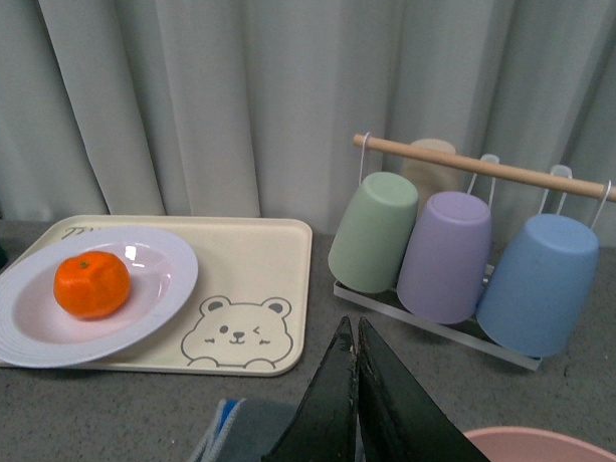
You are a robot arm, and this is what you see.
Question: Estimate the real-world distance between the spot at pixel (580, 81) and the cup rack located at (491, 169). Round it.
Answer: About 18 cm.

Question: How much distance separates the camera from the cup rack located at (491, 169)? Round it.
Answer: About 39 cm.

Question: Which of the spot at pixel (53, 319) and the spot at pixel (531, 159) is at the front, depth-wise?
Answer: The spot at pixel (53, 319).

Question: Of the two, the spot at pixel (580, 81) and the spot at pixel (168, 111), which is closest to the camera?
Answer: The spot at pixel (580, 81).

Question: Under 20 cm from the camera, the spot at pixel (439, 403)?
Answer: Nope.

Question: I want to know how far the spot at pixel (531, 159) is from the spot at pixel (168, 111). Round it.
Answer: About 48 cm.

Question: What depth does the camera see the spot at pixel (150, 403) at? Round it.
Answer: About 36 cm.

